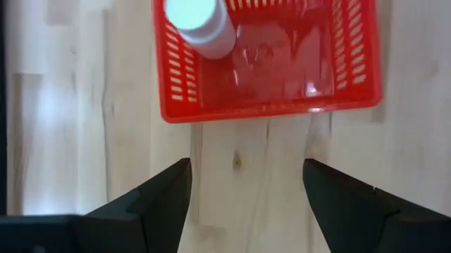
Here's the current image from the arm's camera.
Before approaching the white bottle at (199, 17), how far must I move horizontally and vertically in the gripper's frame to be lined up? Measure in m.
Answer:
0.029 m left and 0.073 m up
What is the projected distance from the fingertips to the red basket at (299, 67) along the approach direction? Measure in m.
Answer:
approx. 0.119 m
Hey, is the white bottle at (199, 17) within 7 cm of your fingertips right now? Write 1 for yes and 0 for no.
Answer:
0
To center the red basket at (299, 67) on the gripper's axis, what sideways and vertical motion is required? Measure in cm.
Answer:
5.5 cm right and 3.7 cm up
